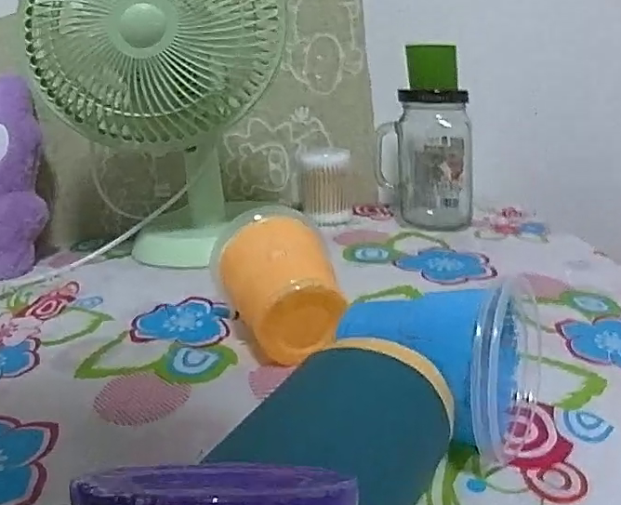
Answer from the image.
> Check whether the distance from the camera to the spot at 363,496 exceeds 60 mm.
yes
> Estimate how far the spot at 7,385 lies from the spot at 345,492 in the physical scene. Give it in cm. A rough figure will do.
around 29 cm
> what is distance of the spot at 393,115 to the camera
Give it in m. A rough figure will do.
around 0.68 m
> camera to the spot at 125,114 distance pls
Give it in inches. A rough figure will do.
around 17 in
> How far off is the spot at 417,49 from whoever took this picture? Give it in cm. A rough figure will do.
around 54 cm
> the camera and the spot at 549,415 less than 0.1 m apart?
no
